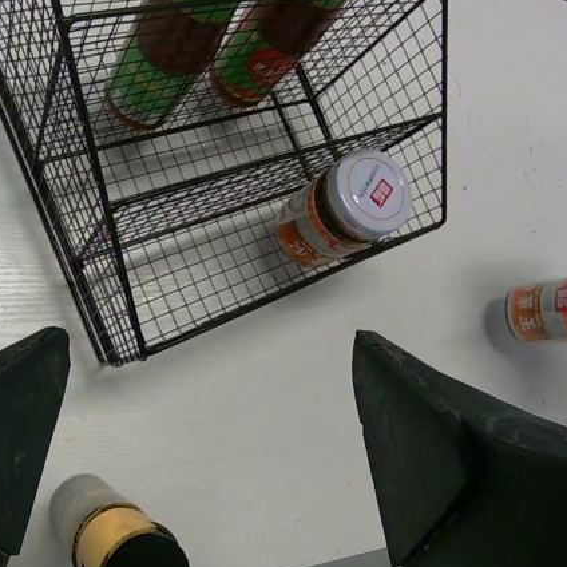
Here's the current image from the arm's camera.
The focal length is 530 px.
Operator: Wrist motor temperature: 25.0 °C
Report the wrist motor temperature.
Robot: 25.0 °C
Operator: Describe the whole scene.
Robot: A black wire rack sits on a white surface, with two green-labelled bottles and a jar with an orange label inside it. Another orange-labelled container lies at the right, and a container with a gold band and a black end is at the lower left. Two dark gripper fingers show at the left and right edges.
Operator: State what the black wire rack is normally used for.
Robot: It is used for storing and organising items such as jars and bottles.
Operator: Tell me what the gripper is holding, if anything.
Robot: Nothing
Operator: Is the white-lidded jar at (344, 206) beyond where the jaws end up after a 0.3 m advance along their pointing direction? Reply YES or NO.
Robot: NO
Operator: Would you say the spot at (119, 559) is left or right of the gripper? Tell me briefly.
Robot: My answer: left.
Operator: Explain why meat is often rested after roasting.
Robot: Resting helps the meat hold on to its juices when it is cut.
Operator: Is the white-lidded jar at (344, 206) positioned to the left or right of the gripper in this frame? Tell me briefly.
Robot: right
